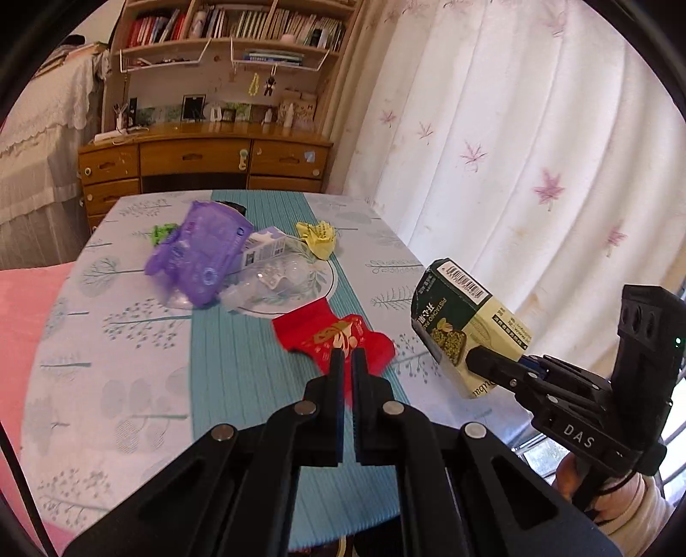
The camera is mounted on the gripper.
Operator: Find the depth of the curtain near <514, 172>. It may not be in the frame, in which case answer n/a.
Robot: Approximately 353 mm.
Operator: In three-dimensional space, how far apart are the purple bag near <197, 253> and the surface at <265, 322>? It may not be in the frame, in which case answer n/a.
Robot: Approximately 118 mm.
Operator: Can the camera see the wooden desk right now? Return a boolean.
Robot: True
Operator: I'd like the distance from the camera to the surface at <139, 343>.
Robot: Approximately 232 mm.
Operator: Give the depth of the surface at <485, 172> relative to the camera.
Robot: Approximately 418 mm.
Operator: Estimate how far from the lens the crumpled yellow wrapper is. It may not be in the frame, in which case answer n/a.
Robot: Approximately 422 mm.
